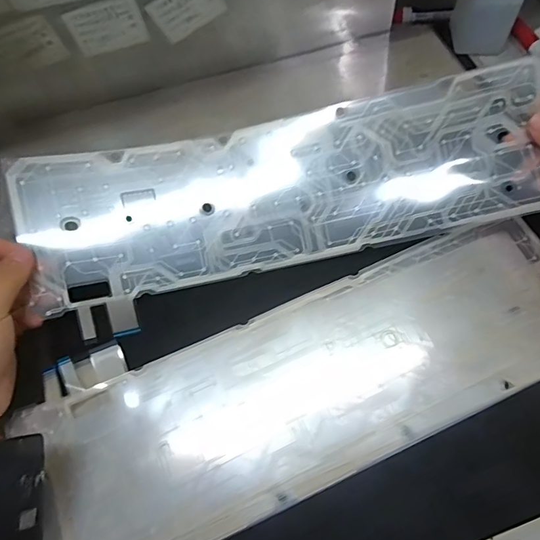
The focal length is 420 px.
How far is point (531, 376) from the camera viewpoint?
300mm

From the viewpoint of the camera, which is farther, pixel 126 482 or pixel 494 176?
pixel 494 176

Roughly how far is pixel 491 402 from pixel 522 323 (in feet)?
0.233

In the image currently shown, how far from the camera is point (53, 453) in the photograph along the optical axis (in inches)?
12.26

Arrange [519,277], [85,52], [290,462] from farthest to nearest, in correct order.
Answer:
[85,52] > [519,277] > [290,462]

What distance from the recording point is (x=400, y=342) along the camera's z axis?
1.060 feet

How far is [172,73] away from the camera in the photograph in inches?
16.78

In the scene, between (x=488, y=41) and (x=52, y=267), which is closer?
(x=52, y=267)

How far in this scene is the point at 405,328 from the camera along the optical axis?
0.327 metres

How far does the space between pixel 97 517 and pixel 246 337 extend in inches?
6.32

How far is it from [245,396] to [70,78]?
32.1cm

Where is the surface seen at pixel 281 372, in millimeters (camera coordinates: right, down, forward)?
(10, 80, 321)

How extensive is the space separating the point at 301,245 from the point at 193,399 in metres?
0.152

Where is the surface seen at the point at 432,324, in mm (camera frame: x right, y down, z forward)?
(132, 44, 326)

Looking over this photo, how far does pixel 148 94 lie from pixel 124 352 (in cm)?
26.0

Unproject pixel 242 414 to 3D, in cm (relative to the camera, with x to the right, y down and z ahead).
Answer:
(-2.0, 10.9, 31.1)

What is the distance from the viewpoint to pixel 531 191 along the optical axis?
326 mm

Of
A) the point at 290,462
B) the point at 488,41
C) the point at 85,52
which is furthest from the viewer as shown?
the point at 488,41

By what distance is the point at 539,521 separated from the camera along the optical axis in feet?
0.856

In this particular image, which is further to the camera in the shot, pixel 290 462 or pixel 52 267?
pixel 52 267

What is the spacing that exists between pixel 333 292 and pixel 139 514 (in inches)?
8.47

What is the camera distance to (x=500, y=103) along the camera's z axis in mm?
329

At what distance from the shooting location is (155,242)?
1.182 feet
